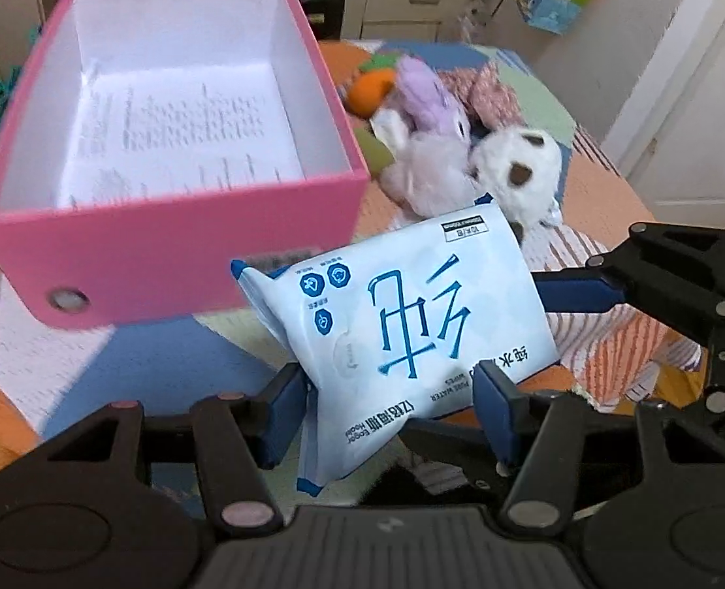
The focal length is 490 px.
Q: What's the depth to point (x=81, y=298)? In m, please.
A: 0.247m
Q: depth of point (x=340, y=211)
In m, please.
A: 0.250m
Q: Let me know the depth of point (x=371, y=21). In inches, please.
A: 47.5in
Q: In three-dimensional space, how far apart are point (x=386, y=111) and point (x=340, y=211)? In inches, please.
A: 6.8in
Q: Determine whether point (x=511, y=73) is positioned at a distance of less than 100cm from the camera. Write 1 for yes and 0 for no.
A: 1
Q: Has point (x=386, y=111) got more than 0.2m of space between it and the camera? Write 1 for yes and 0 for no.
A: 1
